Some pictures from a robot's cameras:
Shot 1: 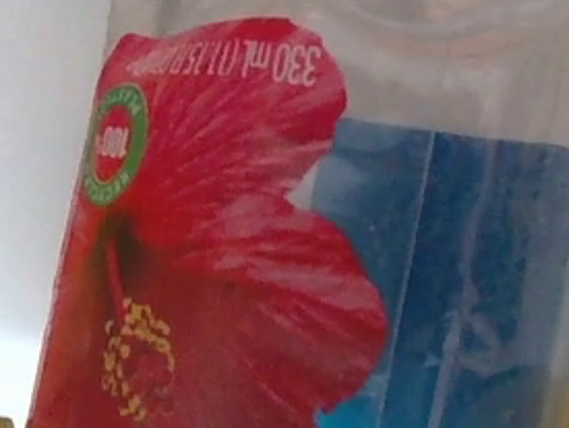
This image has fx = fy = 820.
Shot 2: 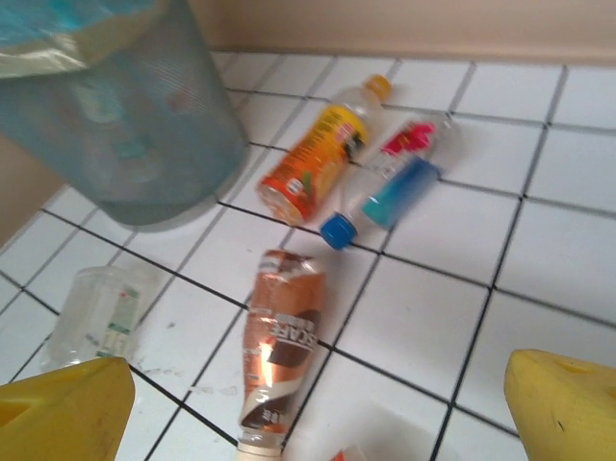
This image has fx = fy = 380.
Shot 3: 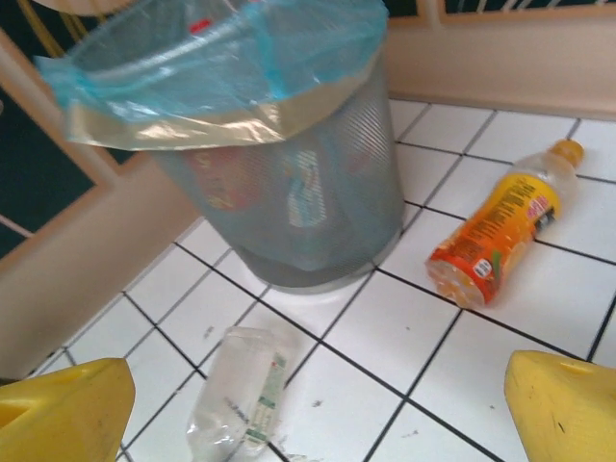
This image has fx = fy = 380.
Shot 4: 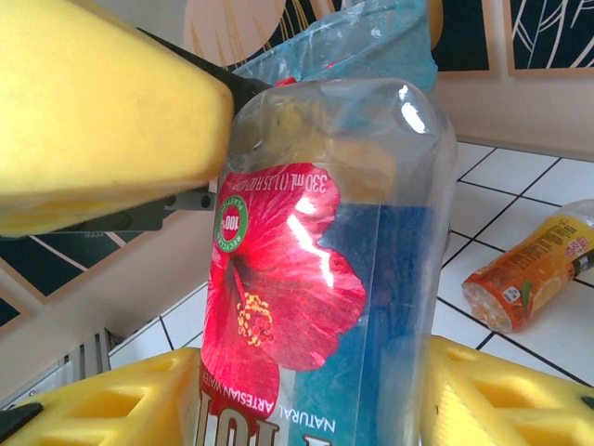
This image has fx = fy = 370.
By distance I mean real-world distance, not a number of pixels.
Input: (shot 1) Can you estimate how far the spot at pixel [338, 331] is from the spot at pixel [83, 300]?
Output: The distance is about 2.5 cm.
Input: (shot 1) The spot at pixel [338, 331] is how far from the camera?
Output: The spot at pixel [338, 331] sits about 7.3 cm away.
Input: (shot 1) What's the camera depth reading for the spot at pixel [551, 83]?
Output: About 8.2 cm.
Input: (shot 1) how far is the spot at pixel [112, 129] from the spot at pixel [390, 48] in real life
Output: That's roughly 2.9 cm.
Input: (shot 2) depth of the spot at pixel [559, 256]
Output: Roughly 31.0 cm.
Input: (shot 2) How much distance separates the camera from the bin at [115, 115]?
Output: I'd estimate 32.6 cm.
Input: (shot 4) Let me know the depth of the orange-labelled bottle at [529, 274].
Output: Estimated at 33.9 cm.
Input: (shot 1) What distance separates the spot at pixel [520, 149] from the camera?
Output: It's 7.8 cm away.
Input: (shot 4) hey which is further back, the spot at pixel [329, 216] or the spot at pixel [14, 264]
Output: The spot at pixel [14, 264] sits farther back.
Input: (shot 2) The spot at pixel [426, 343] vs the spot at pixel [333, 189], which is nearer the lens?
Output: The spot at pixel [426, 343] is closer to the camera.
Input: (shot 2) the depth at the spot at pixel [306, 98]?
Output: 53.5 cm or so.
